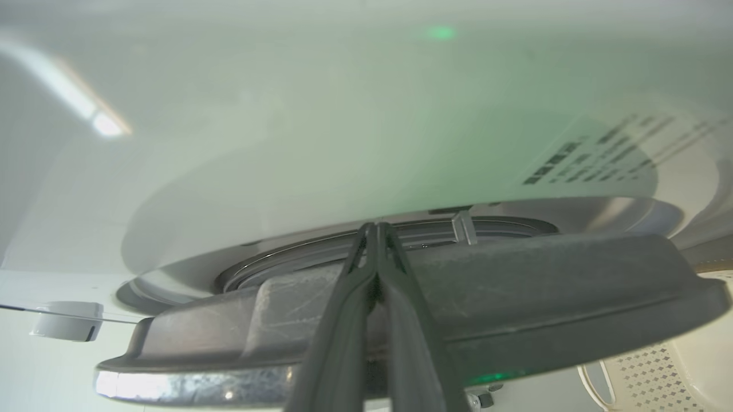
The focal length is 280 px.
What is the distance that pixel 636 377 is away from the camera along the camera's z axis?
0.363 meters

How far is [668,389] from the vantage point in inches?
13.98

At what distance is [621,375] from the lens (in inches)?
14.47

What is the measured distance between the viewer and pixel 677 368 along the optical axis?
1.181 feet

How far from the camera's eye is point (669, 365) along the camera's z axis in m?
0.363
